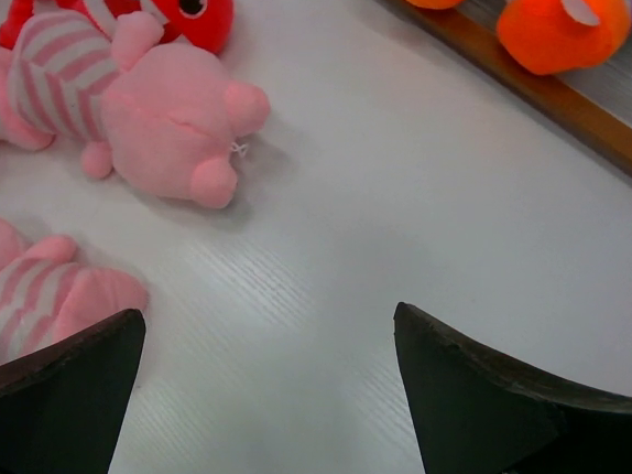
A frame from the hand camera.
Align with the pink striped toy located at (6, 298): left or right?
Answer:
Easy: left.
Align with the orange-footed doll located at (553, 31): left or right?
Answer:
Easy: right.
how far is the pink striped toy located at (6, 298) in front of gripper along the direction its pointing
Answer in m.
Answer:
0.079 metres along the approach axis.
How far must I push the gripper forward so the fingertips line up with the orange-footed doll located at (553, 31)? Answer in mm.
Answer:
Approximately 229 millimetres.
